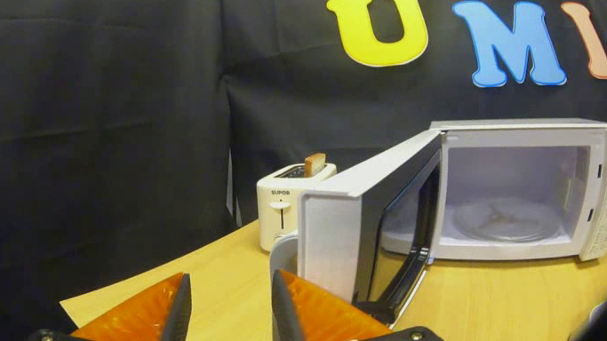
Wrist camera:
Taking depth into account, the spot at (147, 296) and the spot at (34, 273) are 73.2 cm apart.
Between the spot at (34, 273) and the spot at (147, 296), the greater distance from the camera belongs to the spot at (34, 273).
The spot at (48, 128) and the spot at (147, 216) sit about 41.9 cm from each other.
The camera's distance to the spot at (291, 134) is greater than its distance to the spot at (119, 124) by 30.6 cm.
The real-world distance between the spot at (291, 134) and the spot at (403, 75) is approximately 43.2 cm.
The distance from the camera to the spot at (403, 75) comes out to 77.6 cm.
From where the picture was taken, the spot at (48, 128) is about 49.5 cm away.
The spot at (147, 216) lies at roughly 76.9 cm from the camera.
